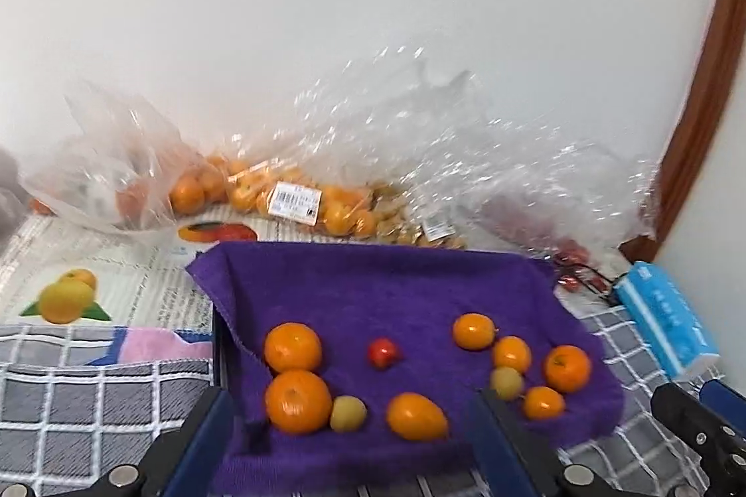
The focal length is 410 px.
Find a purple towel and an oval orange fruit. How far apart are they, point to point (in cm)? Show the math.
Purple towel: pixel (399, 284), depth ≈ 39.7 cm
Oval orange fruit: pixel (415, 417), depth ≈ 25.3 cm
Difference in the image plane ≈ 8.7 cm
Depth difference = 39.7 − 25.3 = 14.4 cm
Distance = √(difference in the image plane² + depth difference²) = √(8.7² + 14.4²) = 16.8 cm
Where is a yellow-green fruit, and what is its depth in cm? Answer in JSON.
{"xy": [347, 414], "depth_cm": 25.6}
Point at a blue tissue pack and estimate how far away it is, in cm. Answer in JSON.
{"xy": [666, 317], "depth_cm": 38.2}
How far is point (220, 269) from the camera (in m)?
0.312
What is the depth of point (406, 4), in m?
0.394
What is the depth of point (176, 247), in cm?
37.5
